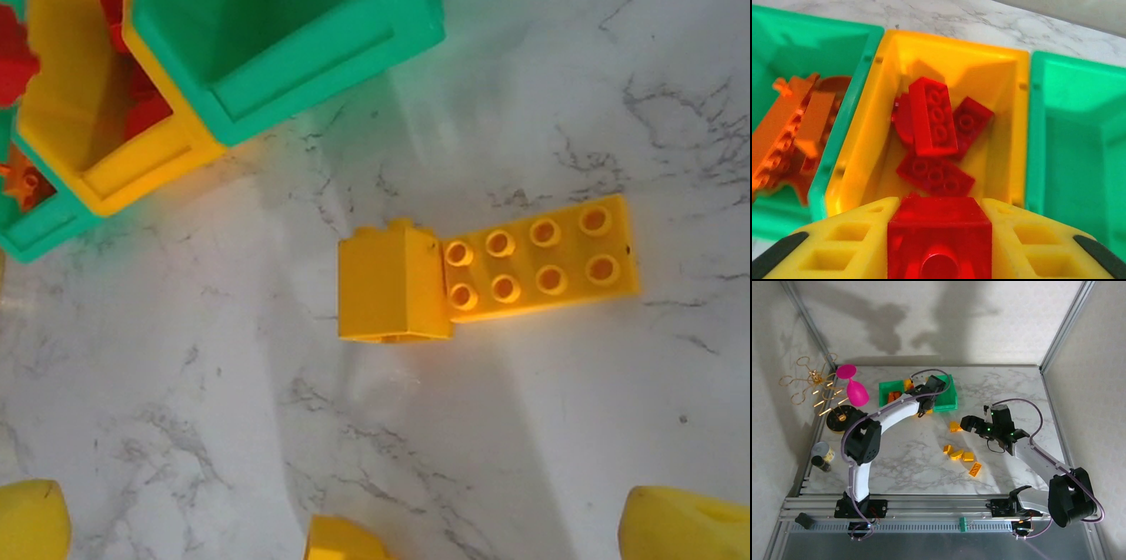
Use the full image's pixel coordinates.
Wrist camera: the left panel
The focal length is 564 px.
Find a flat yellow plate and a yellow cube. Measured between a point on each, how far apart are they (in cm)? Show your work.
Flat yellow plate: pixel (545, 257), depth ≈ 18.7 cm
Yellow cube: pixel (388, 285), depth ≈ 20.0 cm
Difference in the image plane ≈ 5.2 cm
Depth difference = 20.0 - 18.7 = 1.3 cm
Total distance = √(difference in the image plane² + depth difference²) = √(5.2² + 1.3²) = 5.4 cm
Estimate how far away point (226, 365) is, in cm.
30.0
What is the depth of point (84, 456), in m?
0.382
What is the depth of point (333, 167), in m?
0.268
